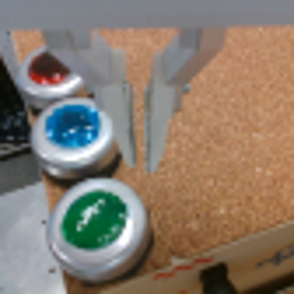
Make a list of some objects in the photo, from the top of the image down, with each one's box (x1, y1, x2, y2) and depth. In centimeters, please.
1. red round button: [28, 52, 70, 84]; 32.1 cm
2. blue round button: [46, 105, 102, 147]; 28.1 cm
3. green round button: [60, 189, 126, 248]; 23.7 cm

